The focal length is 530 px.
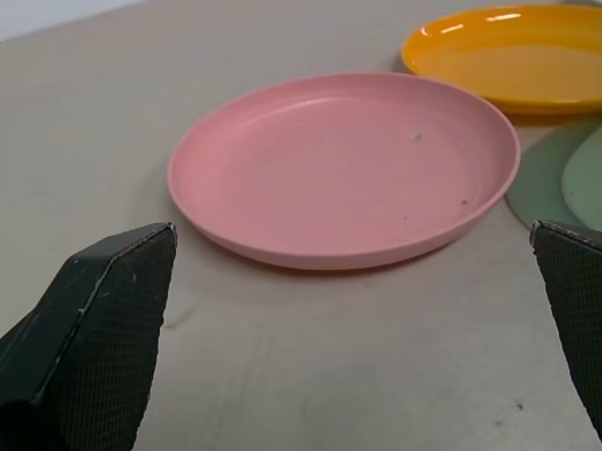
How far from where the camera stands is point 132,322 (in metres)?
0.08

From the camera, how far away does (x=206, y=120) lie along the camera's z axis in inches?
13.73

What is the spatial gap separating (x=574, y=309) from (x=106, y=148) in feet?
1.14

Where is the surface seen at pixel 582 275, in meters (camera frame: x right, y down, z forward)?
(0.045, 0.008, 0.084)

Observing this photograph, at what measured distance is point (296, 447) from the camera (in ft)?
0.61

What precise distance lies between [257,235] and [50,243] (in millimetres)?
121

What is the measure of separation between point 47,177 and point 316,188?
0.19 meters

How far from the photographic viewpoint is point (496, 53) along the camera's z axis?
41.4 centimetres

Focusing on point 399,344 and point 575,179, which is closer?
point 399,344

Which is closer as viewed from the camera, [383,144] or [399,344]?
[399,344]

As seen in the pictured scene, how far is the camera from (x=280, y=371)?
0.694ft

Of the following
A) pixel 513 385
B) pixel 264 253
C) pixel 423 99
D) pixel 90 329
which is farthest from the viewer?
pixel 423 99

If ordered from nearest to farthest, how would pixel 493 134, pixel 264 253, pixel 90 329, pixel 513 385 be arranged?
pixel 90 329 < pixel 513 385 < pixel 264 253 < pixel 493 134

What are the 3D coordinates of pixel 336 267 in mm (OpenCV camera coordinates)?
(15, 18, 232)

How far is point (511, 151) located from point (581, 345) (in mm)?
200

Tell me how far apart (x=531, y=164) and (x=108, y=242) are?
0.26 metres

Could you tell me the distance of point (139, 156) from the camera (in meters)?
0.36

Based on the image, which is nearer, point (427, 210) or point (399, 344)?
point (399, 344)

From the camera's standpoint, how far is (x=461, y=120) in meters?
0.32

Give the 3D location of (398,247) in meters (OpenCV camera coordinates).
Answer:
(0.041, 0.009, 0.226)

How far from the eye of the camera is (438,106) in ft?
1.09

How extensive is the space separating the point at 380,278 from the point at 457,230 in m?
0.04

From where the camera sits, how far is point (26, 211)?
1.072 ft
